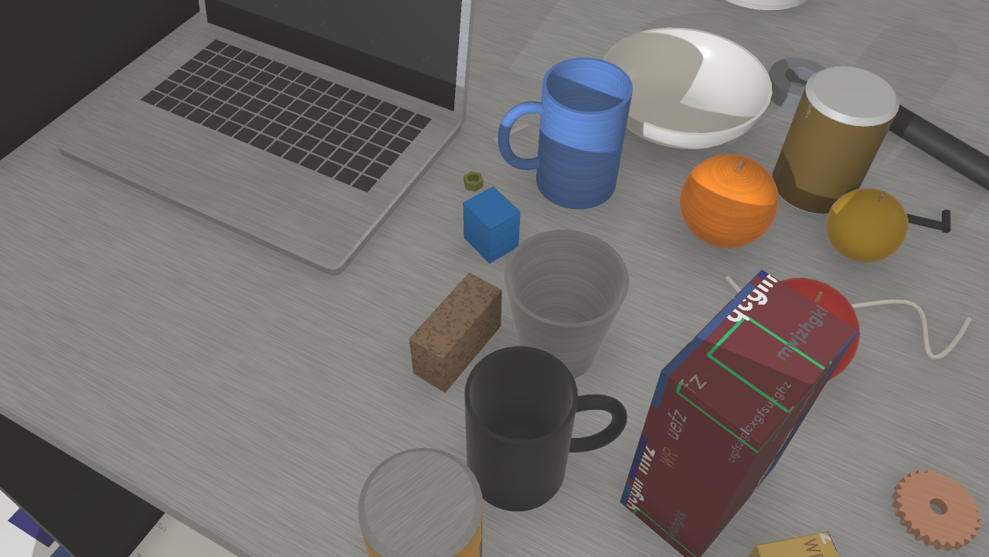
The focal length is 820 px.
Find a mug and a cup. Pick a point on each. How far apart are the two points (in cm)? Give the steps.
Mug: pixel (526, 411), depth ≈ 58.2 cm
Cup: pixel (565, 294), depth ≈ 63.7 cm
Offset in the image plane ≈ 8.8 cm
Depth offset = 63.7 - 58.2 = 5.5 cm
Straight-line distance = √(offset in the image plane² + depth offset²) = √(8.8² + 5.5²) = 10.4 cm
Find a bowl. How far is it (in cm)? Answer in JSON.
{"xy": [691, 87], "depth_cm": 83.4}
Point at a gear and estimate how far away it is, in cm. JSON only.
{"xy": [930, 523], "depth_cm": 54.6}
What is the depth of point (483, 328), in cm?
61.9
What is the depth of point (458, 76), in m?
0.758
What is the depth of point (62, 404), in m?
0.604
